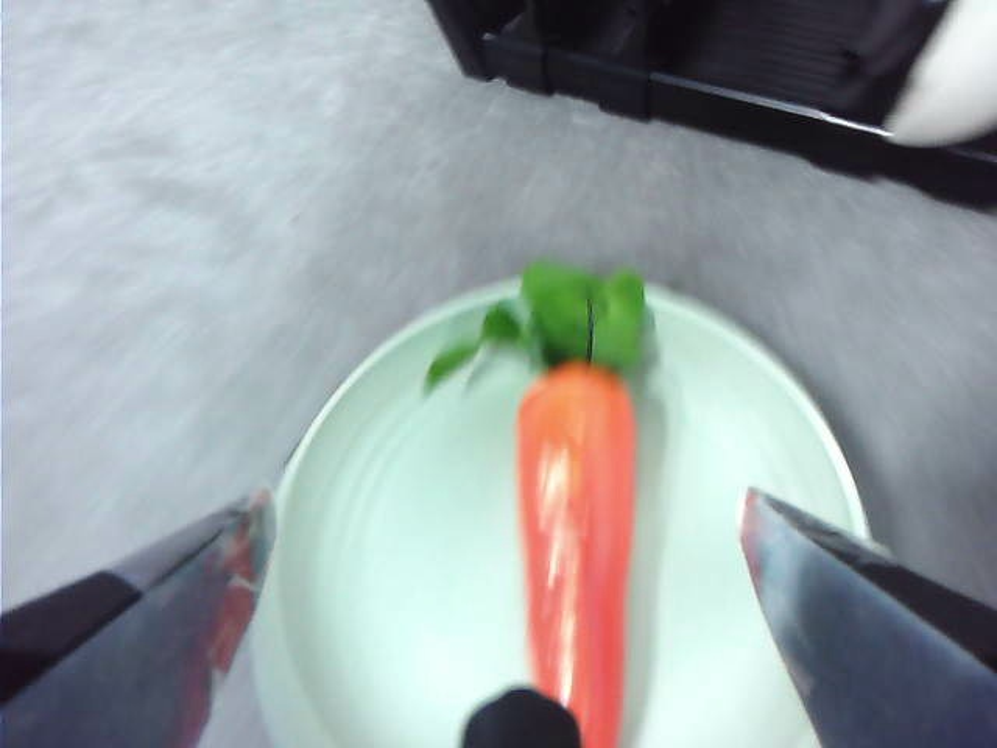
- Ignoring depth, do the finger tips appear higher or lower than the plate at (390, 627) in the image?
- Higher.
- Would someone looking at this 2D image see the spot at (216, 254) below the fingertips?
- No.
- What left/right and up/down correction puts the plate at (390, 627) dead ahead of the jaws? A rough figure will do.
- 4 cm to the left, 10 cm down.
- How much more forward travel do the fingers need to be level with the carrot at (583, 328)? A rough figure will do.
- 10 cm.
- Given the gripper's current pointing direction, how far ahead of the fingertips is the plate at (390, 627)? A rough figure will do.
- 9 cm.
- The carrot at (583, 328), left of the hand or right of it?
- Right.
